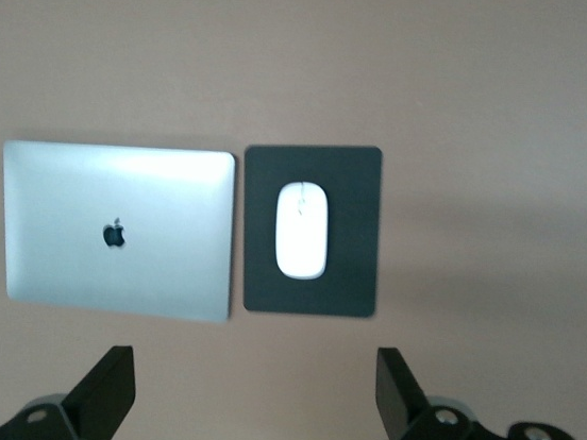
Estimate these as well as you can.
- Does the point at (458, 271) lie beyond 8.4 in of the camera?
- yes
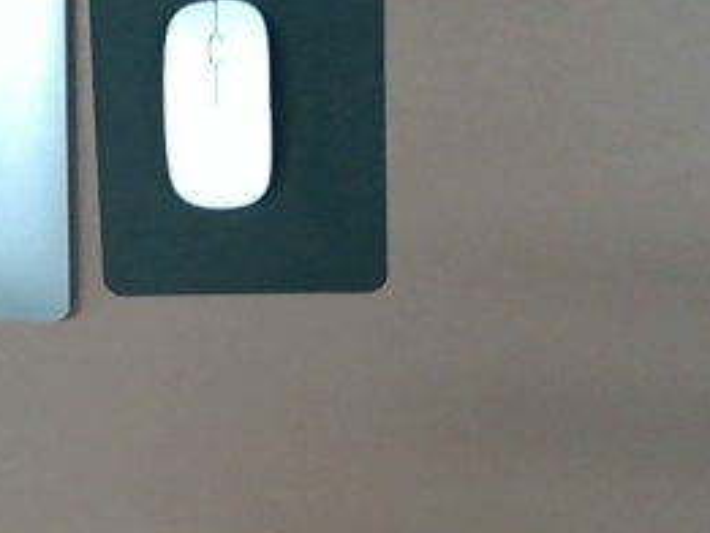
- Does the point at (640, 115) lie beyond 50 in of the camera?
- no
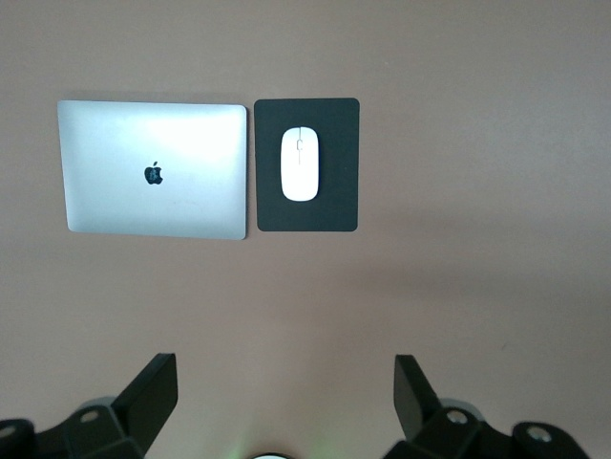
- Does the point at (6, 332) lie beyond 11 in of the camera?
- yes
